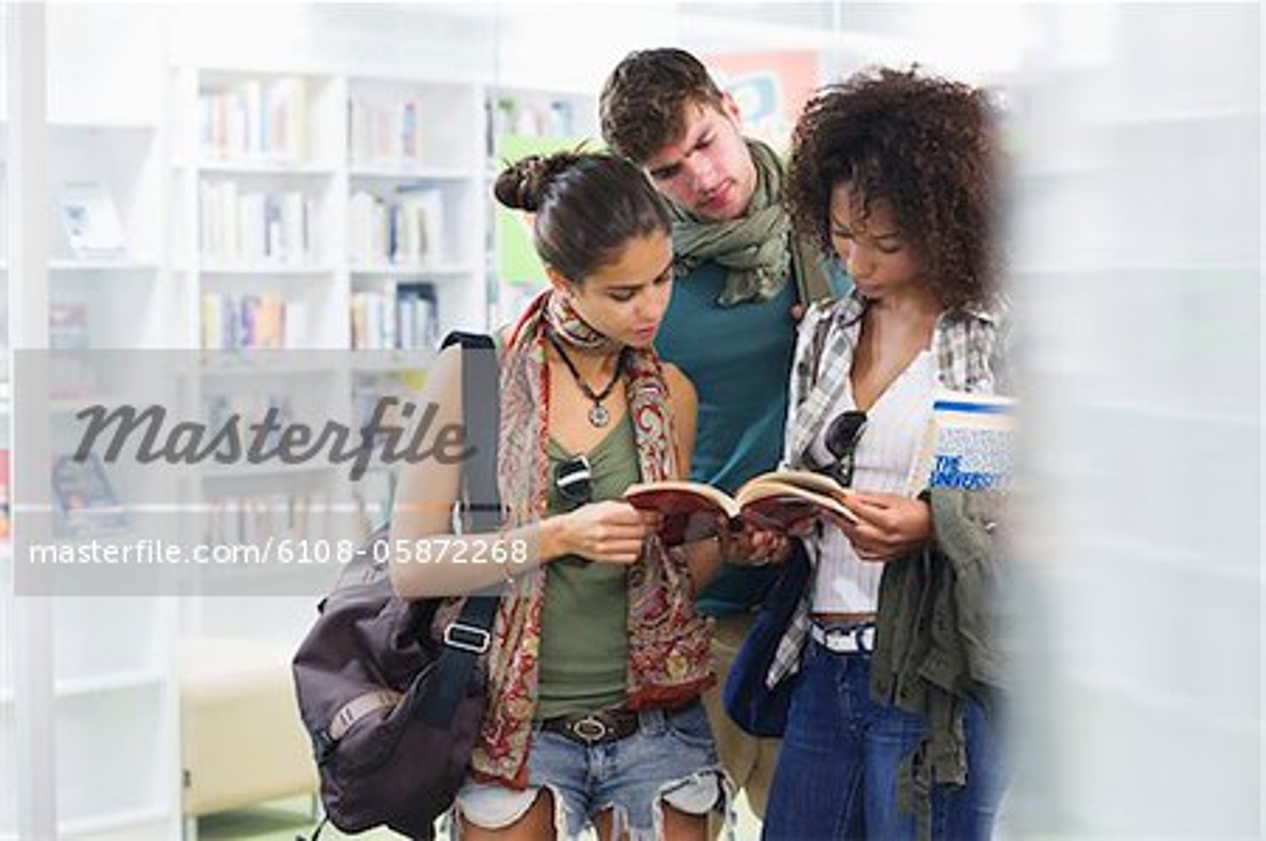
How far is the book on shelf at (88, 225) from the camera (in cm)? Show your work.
Opposite edges: (91, 182), (91, 259)
Real size ≈ 20.1 cm
Size in pixels = 259 − 182 = 77 px
Focal length ≈ 3310 px
Depth = focal length × real size ÷ size in pixels = 3310 × 20.1 ÷ 77 = 864.0 cm
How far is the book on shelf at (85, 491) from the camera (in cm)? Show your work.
Opposite edges: (90, 455), (90, 538)
Real size ≈ 21.3 cm
Size in pixels = 538 − 455 = 83 px
Depth = focal length × real size ÷ size in pixels = 3310 × 21.3 ÷ 83 = 849.4 cm
